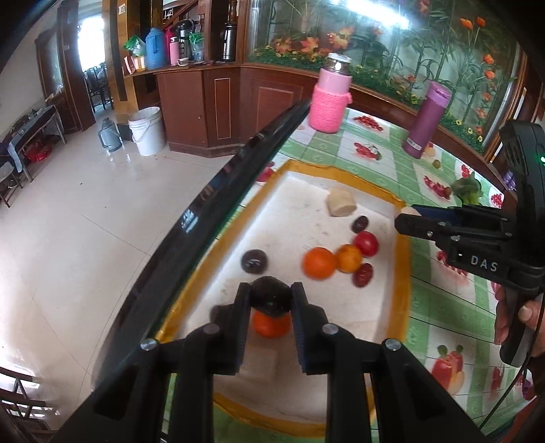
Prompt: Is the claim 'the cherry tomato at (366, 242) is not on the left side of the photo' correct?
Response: yes

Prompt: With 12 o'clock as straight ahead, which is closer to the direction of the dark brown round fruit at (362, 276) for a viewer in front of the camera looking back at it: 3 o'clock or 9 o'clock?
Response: 9 o'clock

